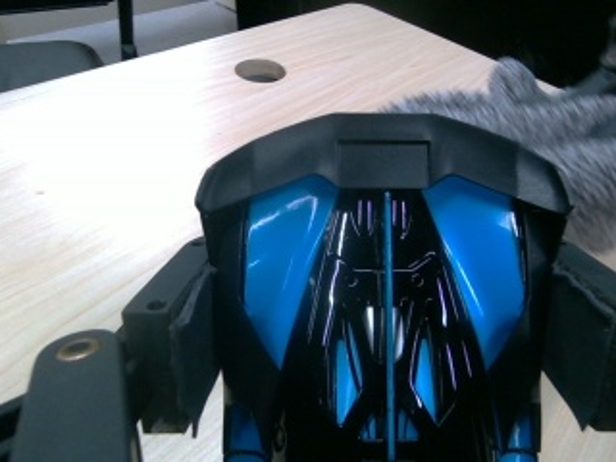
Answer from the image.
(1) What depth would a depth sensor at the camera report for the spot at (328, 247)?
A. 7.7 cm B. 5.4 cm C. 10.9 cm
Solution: A
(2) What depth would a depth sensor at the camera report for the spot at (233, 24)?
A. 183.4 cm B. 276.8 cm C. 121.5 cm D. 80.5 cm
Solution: A
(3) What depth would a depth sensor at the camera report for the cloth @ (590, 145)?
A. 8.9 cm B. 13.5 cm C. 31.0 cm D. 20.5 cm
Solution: B
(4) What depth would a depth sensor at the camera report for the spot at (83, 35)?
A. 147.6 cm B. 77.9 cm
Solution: A
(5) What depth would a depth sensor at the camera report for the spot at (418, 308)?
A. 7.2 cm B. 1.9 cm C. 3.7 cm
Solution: A
